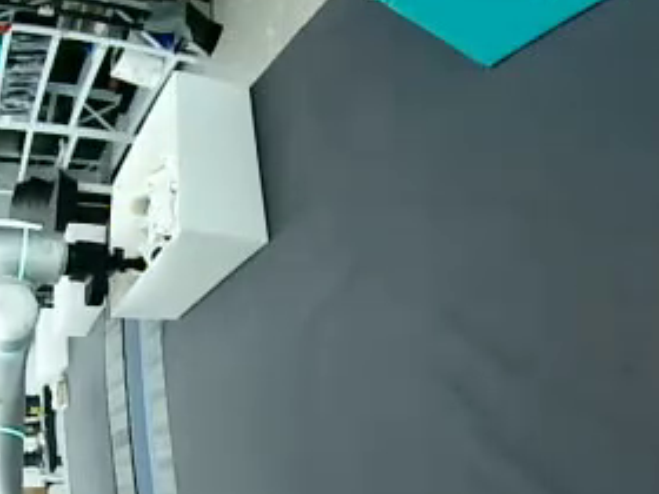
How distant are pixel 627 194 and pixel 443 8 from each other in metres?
0.20

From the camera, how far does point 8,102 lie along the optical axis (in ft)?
10.66

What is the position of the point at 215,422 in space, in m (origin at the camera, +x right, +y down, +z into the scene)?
(-0.197, 0.297, 0.795)

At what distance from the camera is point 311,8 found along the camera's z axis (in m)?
2.27

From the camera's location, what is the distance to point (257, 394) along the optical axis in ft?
2.27

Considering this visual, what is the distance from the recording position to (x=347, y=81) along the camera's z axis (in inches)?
24.48

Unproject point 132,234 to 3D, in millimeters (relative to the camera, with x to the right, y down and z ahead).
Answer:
(-393, -38, 947)

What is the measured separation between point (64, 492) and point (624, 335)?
4.46m

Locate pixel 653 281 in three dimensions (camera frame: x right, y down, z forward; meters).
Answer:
(0.234, 0.012, 0.303)

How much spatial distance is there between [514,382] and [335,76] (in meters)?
0.46

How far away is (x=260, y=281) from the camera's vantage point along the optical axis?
2.378 feet

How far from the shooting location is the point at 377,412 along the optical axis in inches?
19.71

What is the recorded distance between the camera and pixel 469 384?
41.7cm

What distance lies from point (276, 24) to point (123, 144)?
244.2 centimetres

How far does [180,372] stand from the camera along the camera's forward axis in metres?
0.94

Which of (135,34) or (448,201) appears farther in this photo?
(135,34)

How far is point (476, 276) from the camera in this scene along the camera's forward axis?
0.43 m

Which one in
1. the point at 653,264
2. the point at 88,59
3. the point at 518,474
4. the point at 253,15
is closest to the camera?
the point at 653,264

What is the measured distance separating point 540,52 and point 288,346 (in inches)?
18.47

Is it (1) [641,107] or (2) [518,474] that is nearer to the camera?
(1) [641,107]

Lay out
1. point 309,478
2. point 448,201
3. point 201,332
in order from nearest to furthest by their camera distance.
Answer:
point 448,201, point 309,478, point 201,332

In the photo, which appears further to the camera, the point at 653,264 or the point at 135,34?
the point at 135,34

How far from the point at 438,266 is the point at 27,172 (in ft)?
16.83
